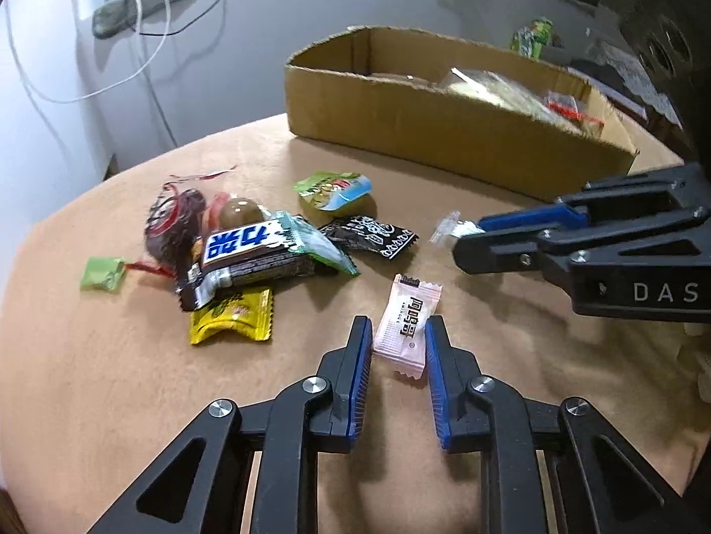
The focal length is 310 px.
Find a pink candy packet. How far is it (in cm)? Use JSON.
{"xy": [414, 300], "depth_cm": 12.7}
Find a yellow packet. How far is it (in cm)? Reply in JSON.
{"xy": [245, 311], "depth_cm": 12.7}
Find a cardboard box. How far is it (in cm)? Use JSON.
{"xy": [422, 124], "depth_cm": 18.5}
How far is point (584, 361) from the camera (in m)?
0.13
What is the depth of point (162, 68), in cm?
39.8
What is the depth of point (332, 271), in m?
0.15
